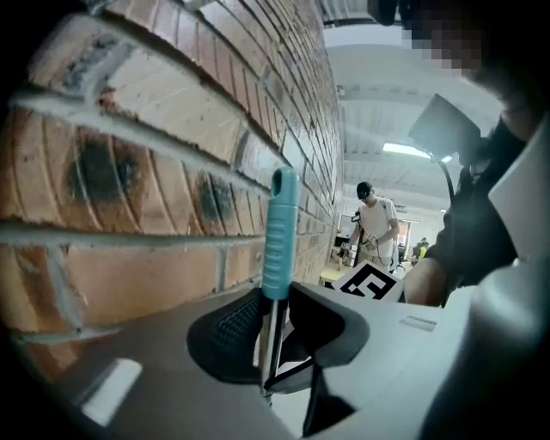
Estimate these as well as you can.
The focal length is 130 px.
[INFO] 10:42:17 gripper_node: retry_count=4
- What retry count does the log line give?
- 4
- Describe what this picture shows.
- A gripper holds a tool with a teal handle beside a brick wall, with people in a bright room behind it.
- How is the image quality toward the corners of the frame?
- Dark and distorted, like a fisheye view
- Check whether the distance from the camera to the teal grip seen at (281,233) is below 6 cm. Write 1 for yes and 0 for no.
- 0
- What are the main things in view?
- Brick wall, teal-handled tool, gripper, people, black-and-white marker, ceiling lights
